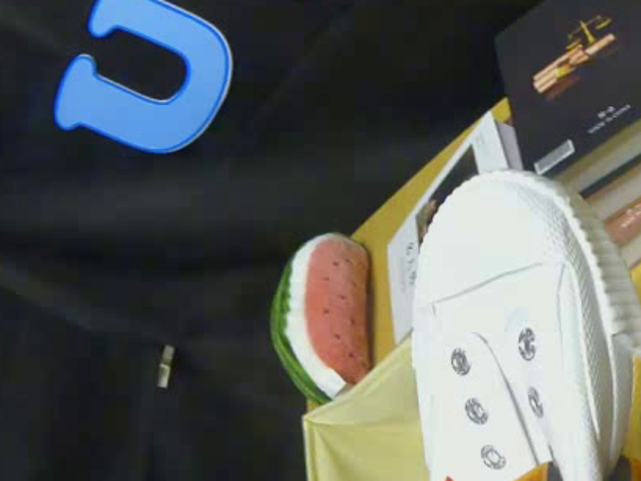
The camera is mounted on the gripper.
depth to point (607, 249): 12.6 cm
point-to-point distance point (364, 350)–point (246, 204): 44.2 cm
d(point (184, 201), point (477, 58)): 62.3 cm
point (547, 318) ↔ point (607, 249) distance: 2.9 cm
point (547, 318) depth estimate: 12.4 cm
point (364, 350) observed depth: 71.8 cm
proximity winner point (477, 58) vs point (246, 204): Point (477, 58)
